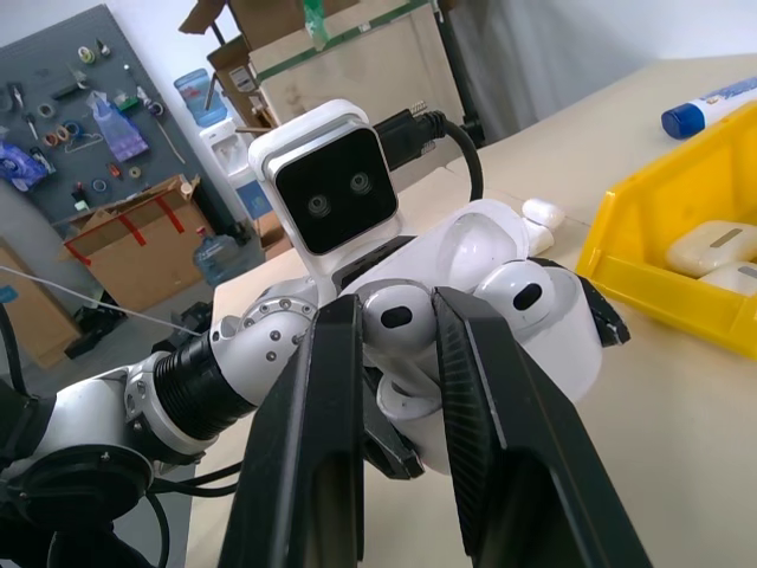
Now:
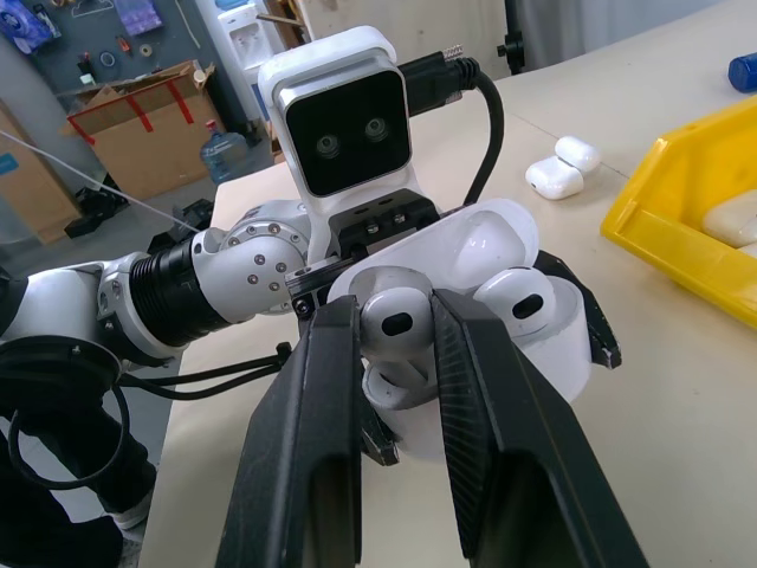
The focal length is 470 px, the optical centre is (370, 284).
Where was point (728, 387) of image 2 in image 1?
[718, 408]
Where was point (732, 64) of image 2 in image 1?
[663, 117]
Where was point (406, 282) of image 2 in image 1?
moved
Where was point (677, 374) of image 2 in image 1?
[670, 403]
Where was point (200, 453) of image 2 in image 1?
hidden
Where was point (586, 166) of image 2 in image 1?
[552, 222]
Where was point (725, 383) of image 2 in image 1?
[716, 405]
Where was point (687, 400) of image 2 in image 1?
[684, 427]
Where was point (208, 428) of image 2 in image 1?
hidden
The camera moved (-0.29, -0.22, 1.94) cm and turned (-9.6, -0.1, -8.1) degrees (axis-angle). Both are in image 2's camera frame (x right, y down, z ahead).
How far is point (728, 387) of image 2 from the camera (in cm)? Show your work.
In image 1: (718, 408)
Lens distortion: small
With the camera's turn undone = (718, 408) rotated by (9.6, 0.1, 8.1) degrees = (692, 373)
Parallax in x = 692 − 728 = -36 px
Pixels from centre = 692 − 370 = 322 px
Depth = (focal length × move right − pixels from centre × move ahead) / parallax = (470 × (-0.29) − 322 × 1.94) / (-36) = (-136.3 − 624.68) / (-36) = -760.98 / (-36) = 21.1 cm
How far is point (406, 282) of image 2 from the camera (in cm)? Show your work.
In image 1: it moved, so can't triangulate
Depth by eye ≈ 10.2 cm
